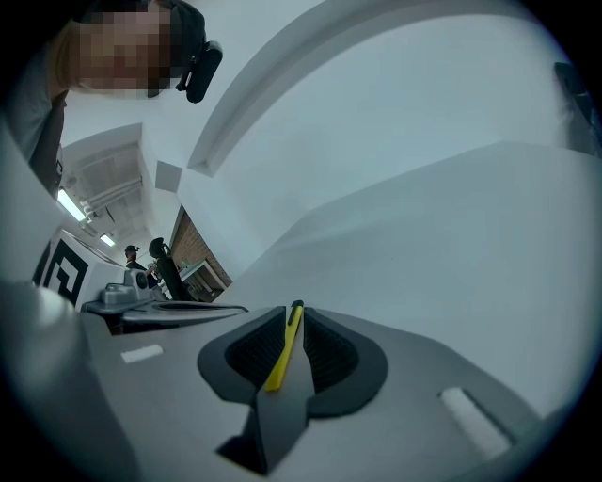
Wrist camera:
distance camera point 202,270
Tell me briefly.
=> Point 202,270 is at a depth of 236.4 cm.
Is point 375,138 further back in the scene than point 206,249?
=> No
What's the straight distance from point 375,138 over to point 422,248? Tell me briefly.
=> As the crow flies, point 375,138 to point 422,248 is 52.3 cm.
